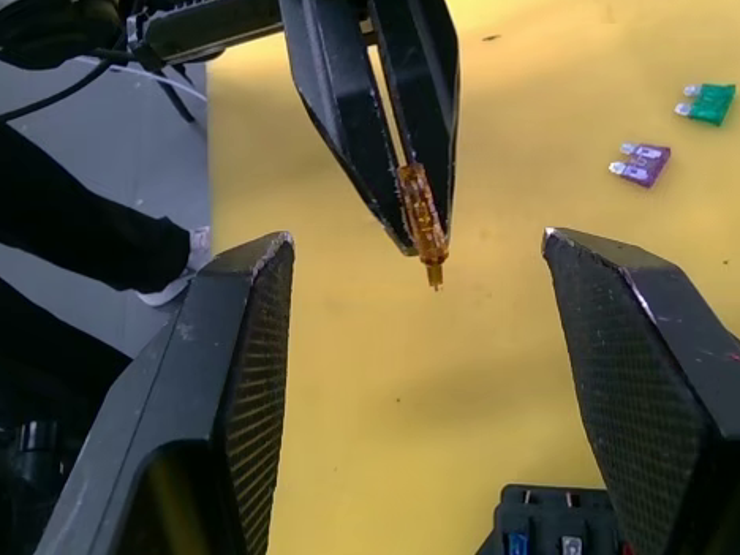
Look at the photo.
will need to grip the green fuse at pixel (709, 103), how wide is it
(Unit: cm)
1.8 cm
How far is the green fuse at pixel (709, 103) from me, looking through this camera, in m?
0.248 m
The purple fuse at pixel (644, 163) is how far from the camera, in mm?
244 mm
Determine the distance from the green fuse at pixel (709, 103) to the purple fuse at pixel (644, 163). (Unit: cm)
3.8 cm
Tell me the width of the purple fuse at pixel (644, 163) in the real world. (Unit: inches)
0.7 in
